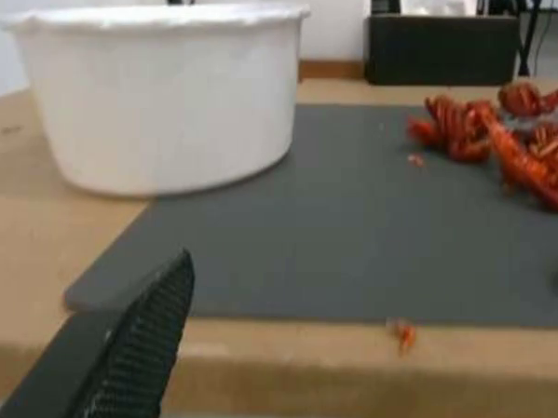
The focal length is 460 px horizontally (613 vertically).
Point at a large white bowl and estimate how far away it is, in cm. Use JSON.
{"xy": [164, 92], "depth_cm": 28.6}
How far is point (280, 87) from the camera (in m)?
0.337
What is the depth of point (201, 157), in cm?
31.3
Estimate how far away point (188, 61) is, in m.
0.282
